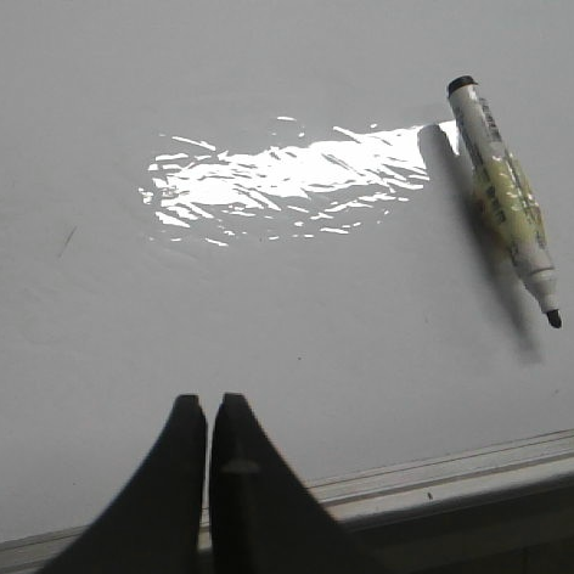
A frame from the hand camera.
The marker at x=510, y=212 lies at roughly 0.273 metres from the camera.
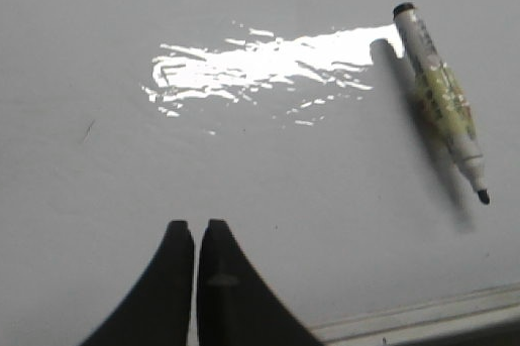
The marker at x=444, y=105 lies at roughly 0.282 metres from the camera.
